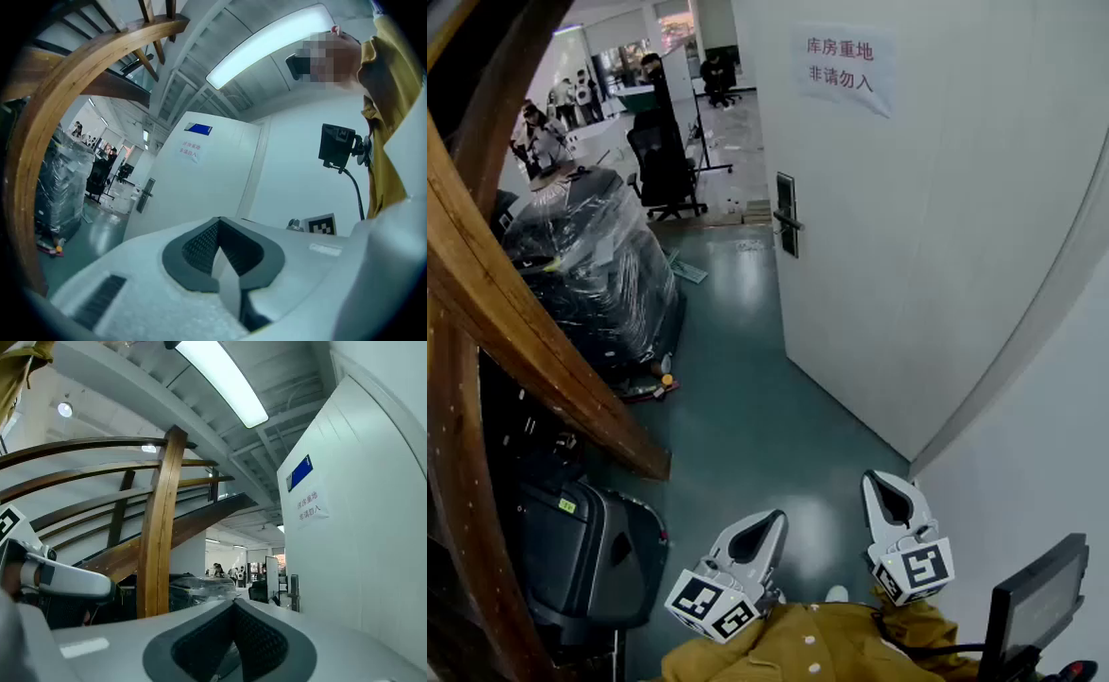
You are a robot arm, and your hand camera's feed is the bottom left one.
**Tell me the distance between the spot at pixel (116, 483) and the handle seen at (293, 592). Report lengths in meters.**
2.560 meters

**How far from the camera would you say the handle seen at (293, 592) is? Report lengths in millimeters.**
731 millimeters

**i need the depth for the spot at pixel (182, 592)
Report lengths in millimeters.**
1165 millimeters

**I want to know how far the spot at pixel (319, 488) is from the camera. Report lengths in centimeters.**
62.8 centimeters

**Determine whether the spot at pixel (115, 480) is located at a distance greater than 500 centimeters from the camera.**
no

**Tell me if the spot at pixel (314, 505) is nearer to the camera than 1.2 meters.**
yes

